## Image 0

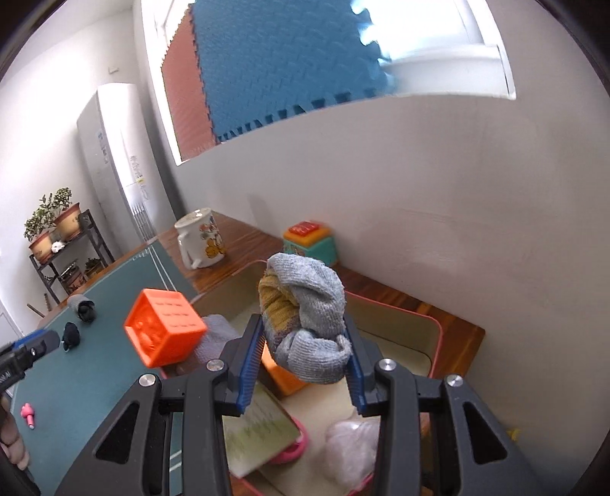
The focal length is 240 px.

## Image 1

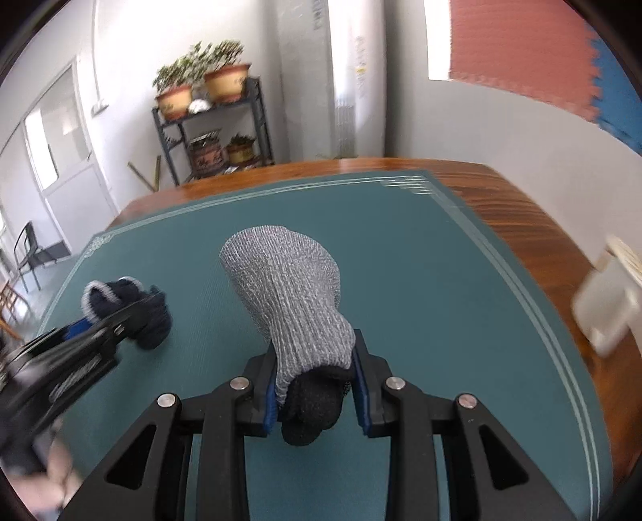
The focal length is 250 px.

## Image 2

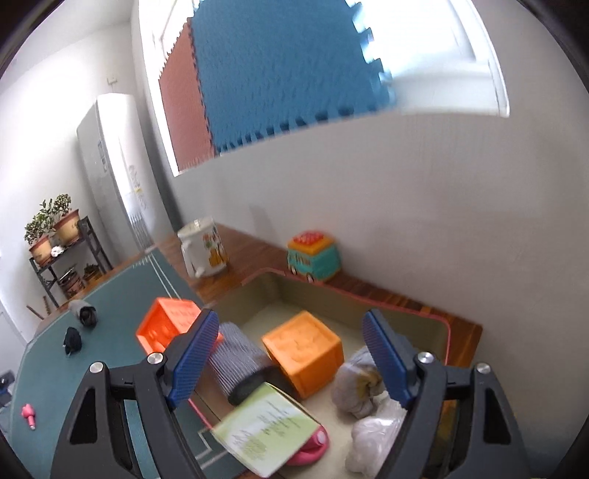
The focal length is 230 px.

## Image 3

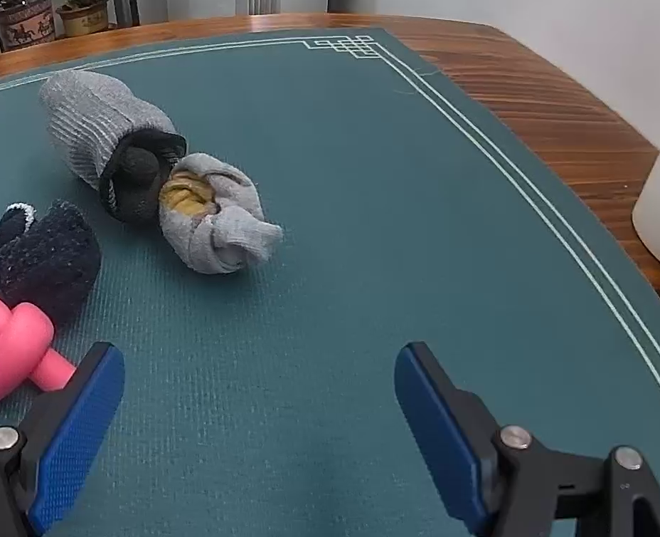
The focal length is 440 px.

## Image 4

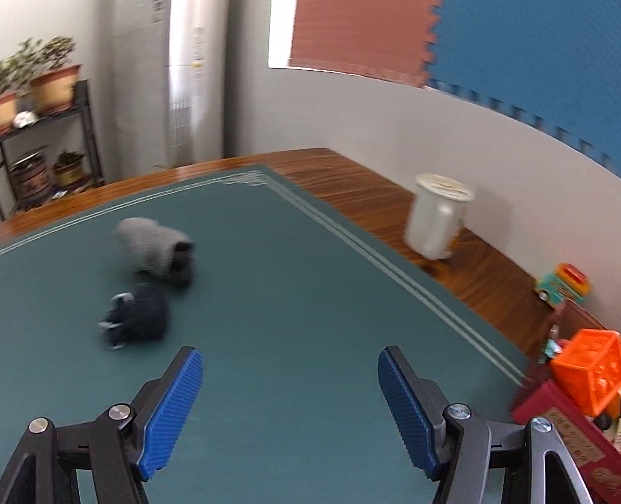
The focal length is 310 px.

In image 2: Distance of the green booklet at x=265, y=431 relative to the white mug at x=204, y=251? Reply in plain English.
Around 38.0 cm.
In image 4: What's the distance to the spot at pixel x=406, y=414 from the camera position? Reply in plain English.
Close to 8.1 cm.
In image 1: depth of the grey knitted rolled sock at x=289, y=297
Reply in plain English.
10.6 cm from the camera.
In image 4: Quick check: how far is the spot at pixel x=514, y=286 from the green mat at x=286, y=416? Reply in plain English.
That's roughly 38.0 cm.
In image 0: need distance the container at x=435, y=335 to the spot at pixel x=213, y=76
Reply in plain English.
Estimated: 68.3 cm.
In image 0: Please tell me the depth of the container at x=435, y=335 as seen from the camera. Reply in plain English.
Approximately 15.8 cm.
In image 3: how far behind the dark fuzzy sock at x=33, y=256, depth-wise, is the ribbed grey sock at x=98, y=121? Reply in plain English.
It's 3.8 cm deeper.
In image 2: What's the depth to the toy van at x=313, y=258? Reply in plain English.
About 32.3 cm.
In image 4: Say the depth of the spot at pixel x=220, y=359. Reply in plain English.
Its depth is about 25.5 cm.
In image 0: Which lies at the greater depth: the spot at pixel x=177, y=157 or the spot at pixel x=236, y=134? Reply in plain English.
The spot at pixel x=177, y=157 sits farther back.
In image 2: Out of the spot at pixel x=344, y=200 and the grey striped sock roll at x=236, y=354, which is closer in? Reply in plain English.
The nearer one is the grey striped sock roll at x=236, y=354.
